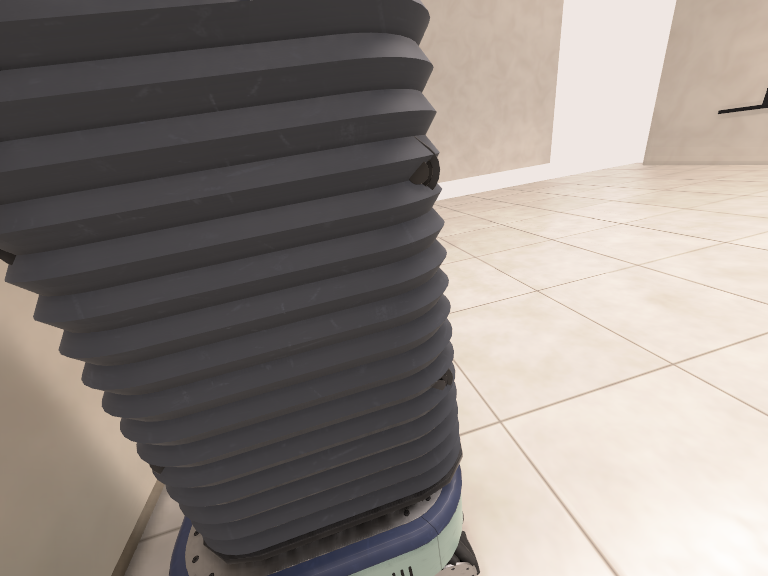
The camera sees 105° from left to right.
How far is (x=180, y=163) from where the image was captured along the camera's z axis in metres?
0.216

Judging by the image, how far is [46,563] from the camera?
0.465 meters

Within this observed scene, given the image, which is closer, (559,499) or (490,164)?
(559,499)

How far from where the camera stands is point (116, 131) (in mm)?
202

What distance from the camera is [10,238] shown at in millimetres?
211

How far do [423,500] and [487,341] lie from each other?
2.615 feet

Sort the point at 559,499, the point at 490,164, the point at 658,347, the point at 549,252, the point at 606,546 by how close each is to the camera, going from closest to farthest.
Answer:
1. the point at 606,546
2. the point at 559,499
3. the point at 658,347
4. the point at 549,252
5. the point at 490,164

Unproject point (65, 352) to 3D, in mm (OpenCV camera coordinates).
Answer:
(-286, 58, 263)

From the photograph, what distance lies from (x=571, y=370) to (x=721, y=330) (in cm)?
58.0

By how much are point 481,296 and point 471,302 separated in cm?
8.0

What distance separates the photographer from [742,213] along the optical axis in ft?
6.599

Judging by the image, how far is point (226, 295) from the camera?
259mm

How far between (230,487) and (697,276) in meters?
1.944

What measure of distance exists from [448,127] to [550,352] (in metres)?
5.985

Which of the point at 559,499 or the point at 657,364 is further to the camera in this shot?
the point at 657,364

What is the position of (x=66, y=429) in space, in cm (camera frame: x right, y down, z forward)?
(-59.1, 26.3, 54.4)

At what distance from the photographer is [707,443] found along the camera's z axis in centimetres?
68.4

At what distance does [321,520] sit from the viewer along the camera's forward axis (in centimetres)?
40.2

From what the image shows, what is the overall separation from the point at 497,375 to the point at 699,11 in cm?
559.1

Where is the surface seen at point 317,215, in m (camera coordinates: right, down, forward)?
(-0.057, -0.062, 0.250)

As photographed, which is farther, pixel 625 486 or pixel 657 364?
pixel 657 364

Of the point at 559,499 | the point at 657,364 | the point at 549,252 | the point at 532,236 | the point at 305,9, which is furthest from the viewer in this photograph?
the point at 532,236

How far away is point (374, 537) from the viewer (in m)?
0.401
